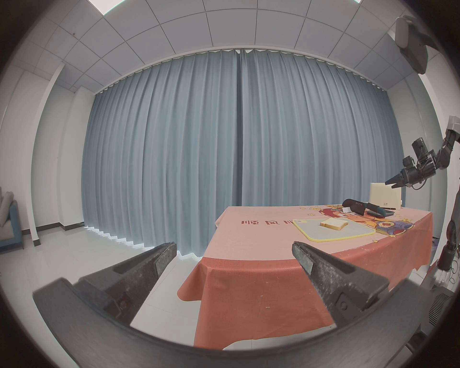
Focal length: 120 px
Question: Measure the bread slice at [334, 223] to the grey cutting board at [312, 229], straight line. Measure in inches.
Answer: 3.4 inches

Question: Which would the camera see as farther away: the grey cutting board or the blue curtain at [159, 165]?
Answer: the blue curtain

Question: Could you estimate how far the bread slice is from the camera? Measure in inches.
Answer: 13.2 inches

